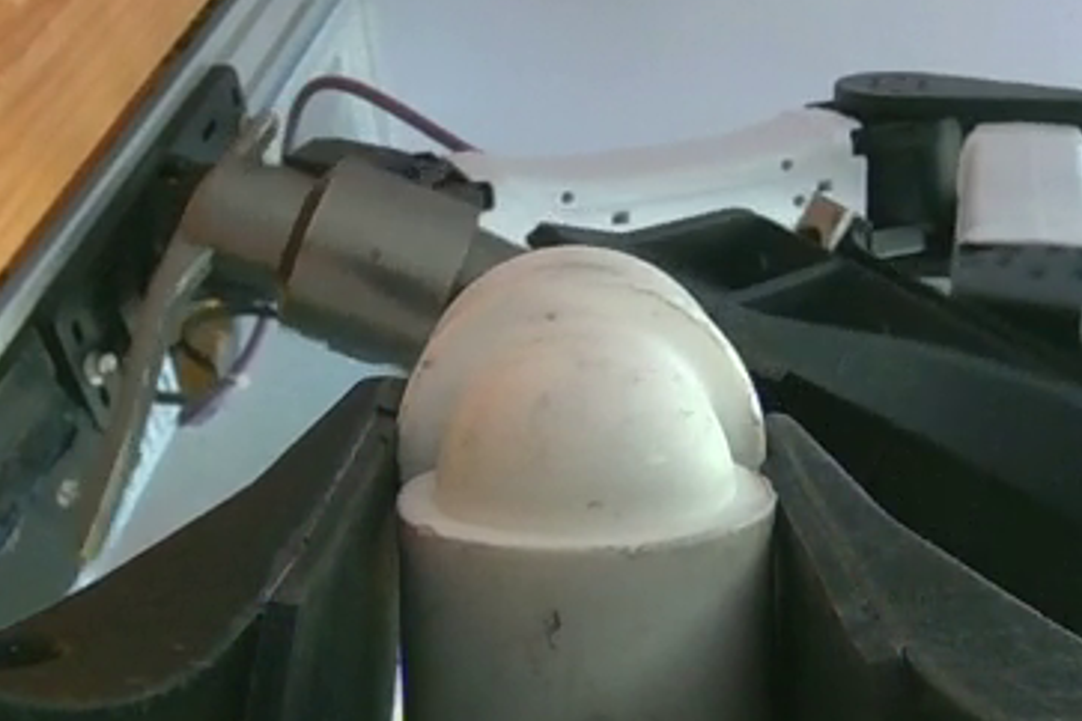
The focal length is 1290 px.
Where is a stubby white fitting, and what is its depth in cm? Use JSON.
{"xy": [585, 504], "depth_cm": 10.3}
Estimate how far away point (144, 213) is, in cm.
55.6
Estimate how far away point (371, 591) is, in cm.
10.9
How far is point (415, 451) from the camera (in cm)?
11.6
